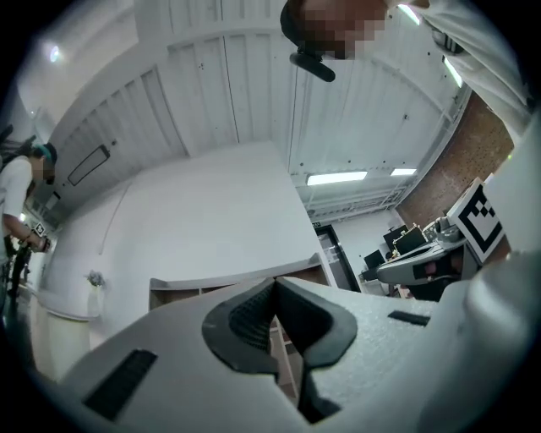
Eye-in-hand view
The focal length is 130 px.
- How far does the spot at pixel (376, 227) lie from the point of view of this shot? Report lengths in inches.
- I'd estimate 140.5 in.
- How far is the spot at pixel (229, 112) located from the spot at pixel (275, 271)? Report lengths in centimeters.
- Estimated: 165.6 cm.
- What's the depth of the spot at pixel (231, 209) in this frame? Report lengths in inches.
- Roughly 35.2 in from the viewpoint.
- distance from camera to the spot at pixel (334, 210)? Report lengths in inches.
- It's 135.4 in away.
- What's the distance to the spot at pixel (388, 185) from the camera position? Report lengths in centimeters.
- Approximately 297.9 cm.
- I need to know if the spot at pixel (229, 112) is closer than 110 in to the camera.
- Yes
